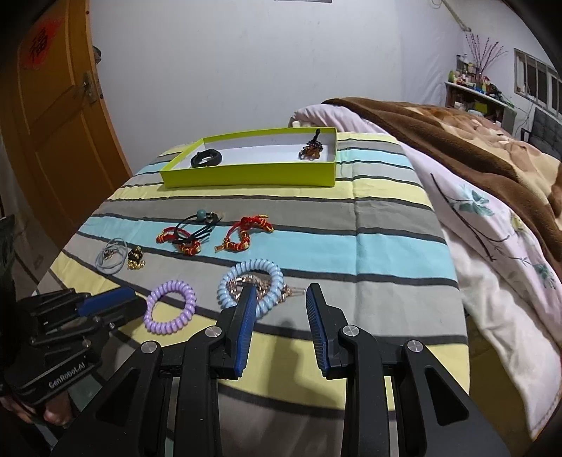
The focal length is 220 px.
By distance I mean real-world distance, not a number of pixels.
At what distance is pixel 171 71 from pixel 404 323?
1437 millimetres

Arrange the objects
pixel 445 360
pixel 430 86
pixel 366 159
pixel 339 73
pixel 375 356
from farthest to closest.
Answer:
pixel 430 86 > pixel 339 73 > pixel 366 159 > pixel 445 360 > pixel 375 356

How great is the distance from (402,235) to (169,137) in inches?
54.65

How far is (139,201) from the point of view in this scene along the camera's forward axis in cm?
31.7

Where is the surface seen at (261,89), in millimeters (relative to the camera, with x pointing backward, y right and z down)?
(-1097, -109, -893)

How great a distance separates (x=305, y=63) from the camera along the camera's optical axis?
103.2 centimetres

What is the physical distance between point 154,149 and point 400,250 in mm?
1450

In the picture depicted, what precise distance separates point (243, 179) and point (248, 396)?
0.251 m

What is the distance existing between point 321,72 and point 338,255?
1433 mm

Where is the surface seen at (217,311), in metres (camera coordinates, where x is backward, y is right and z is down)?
(-0.158, -0.049, 0.059)

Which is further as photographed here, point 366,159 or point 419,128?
point 419,128

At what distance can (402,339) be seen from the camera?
0.118 m

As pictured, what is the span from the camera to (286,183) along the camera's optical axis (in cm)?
27.2

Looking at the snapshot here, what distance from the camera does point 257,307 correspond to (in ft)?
0.479

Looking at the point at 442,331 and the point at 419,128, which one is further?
the point at 419,128

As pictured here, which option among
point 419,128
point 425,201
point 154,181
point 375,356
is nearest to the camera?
point 375,356

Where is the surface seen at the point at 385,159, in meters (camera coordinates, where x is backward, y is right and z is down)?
(-0.294, 0.165, -0.119)

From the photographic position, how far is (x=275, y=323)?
0.480 ft

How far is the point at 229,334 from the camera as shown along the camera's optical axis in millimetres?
78

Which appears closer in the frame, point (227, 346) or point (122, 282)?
point (227, 346)

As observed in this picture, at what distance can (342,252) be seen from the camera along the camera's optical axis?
183 mm

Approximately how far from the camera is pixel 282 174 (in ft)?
0.867

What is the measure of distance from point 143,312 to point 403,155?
1.360 feet
